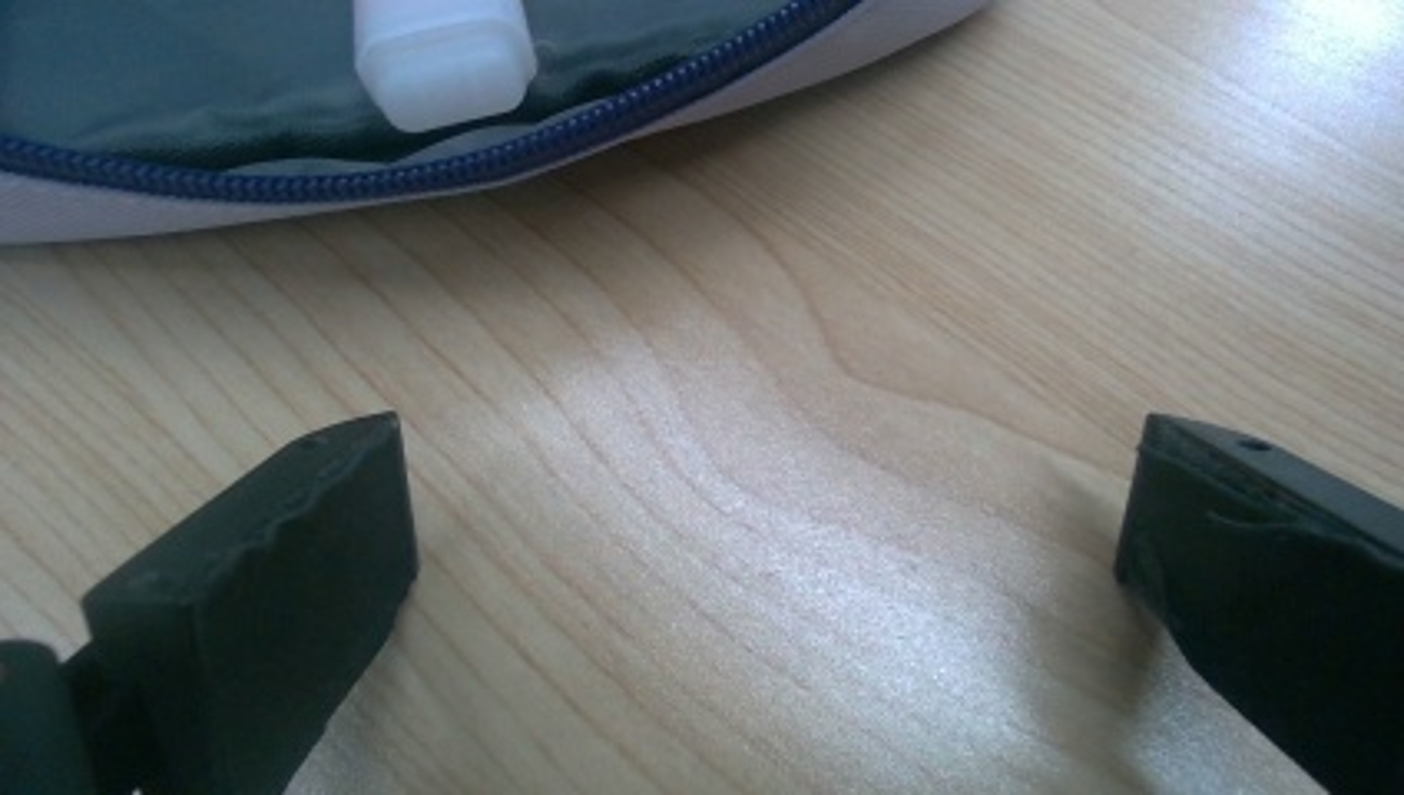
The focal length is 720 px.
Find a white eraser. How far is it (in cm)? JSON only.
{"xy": [445, 54], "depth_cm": 10.2}
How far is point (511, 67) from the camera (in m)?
0.104
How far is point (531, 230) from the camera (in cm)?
12.2
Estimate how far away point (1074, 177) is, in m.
0.127
